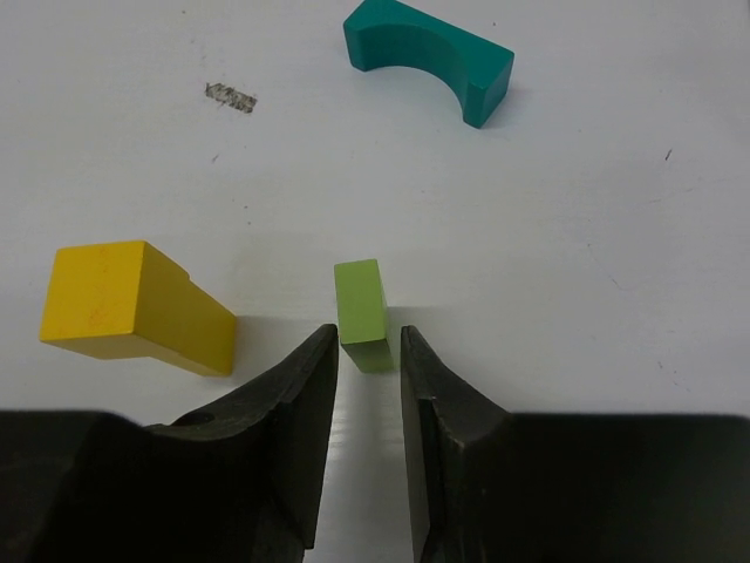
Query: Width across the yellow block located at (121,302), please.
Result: Around 3.1 cm.
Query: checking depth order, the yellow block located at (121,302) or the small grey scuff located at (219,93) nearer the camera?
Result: The yellow block.
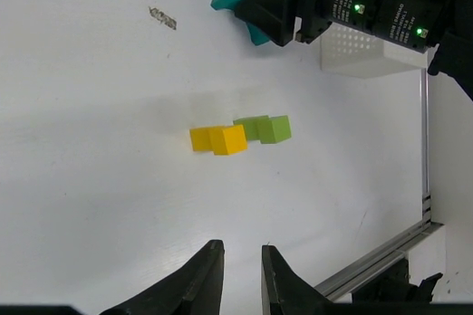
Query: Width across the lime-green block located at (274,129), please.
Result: Around 3.3 cm.
